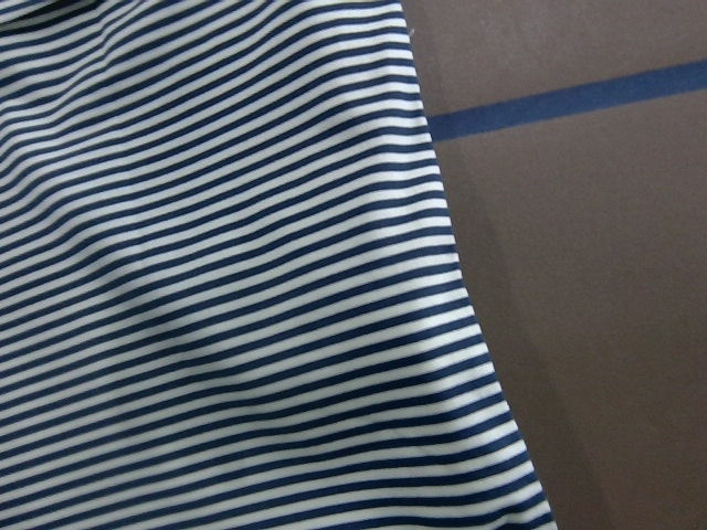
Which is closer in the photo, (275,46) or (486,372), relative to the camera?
(486,372)

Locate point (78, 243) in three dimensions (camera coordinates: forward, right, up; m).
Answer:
(0.199, -0.107, 0.008)

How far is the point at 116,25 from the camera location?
0.673 ft

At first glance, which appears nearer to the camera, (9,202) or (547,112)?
(547,112)

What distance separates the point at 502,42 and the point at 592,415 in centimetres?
13.4

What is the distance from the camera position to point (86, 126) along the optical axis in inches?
8.19

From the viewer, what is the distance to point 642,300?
16.9 centimetres

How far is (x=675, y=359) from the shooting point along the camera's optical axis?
16.6 cm

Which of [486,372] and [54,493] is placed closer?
[486,372]

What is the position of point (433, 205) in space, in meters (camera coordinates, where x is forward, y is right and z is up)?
(0.171, 0.026, 0.019)

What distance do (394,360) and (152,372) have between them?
9.2 cm

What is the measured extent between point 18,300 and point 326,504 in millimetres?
145

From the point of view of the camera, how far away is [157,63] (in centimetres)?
20.1

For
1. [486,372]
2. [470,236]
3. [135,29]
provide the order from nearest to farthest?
[486,372] → [470,236] → [135,29]

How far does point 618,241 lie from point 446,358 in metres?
0.072

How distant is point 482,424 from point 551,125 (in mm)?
105

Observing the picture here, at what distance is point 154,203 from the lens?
19.9cm

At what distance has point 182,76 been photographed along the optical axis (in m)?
0.200

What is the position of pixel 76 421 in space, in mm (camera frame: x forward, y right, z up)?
(193, -105, -60)

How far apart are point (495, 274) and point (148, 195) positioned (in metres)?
0.135

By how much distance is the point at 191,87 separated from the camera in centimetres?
20.0

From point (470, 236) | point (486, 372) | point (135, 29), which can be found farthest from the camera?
point (135, 29)

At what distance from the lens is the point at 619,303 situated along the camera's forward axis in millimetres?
170
